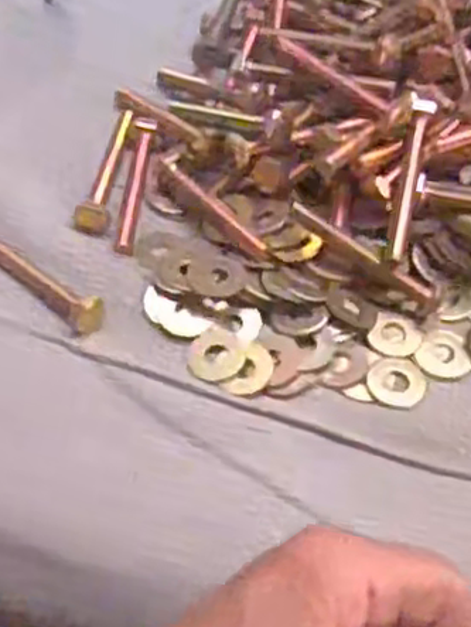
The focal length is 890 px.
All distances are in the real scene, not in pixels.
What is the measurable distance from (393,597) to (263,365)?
4.44 inches

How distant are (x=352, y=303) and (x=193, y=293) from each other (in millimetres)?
59

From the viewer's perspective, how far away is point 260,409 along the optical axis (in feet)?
1.022

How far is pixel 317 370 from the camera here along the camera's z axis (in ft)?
1.050

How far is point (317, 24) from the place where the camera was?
0.407 metres

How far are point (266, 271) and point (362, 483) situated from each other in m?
0.087

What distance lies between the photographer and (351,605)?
8.51 inches

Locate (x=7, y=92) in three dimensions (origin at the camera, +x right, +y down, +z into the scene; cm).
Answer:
(-10.4, -9.9, 42.0)

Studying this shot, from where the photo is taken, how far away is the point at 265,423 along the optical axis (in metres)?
0.309

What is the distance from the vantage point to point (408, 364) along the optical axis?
0.325 metres

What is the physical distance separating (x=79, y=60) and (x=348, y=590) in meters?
0.314

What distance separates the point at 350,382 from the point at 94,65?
22.1 centimetres

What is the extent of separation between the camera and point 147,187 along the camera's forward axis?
37.1 centimetres

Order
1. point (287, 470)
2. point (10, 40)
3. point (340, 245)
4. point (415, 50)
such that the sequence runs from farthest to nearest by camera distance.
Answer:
point (10, 40) → point (415, 50) → point (340, 245) → point (287, 470)

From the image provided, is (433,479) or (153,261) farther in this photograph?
(153,261)

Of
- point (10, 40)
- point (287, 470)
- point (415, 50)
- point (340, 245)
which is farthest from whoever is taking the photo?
point (10, 40)

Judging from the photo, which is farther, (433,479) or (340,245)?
(340,245)

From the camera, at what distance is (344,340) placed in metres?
0.326

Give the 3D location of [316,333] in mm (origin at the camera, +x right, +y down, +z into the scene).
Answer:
(29, 8, 326)

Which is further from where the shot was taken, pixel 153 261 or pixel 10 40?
pixel 10 40

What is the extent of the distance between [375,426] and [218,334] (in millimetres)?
66

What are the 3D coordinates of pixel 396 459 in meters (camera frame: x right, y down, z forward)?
(0.055, 0.050, 0.303)

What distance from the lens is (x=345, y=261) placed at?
334 mm
